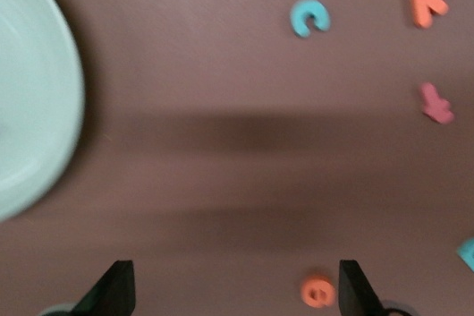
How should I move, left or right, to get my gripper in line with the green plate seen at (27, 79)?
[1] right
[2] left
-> 2
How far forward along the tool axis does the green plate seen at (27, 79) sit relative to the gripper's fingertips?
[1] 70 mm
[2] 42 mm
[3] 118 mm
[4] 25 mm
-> 1
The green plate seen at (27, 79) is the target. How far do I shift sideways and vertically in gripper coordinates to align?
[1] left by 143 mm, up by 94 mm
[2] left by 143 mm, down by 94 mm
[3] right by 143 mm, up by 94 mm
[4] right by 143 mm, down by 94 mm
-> 1
